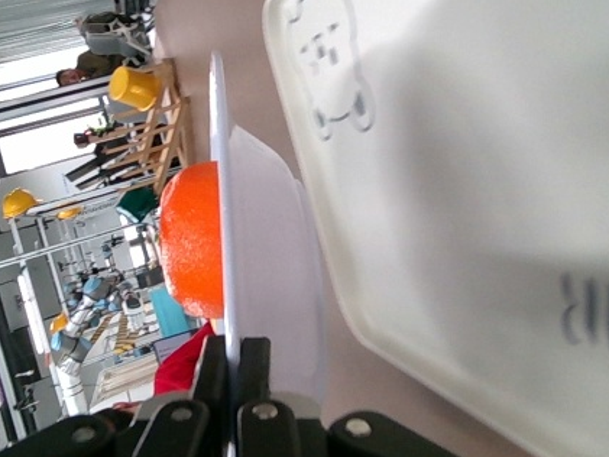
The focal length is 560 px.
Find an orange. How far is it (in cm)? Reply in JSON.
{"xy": [190, 201], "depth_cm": 23.8}
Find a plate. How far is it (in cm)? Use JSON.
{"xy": [501, 32], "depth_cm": 20.7}
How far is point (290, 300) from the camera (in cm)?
16.8
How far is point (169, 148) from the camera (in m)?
1.100
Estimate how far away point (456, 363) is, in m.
0.309
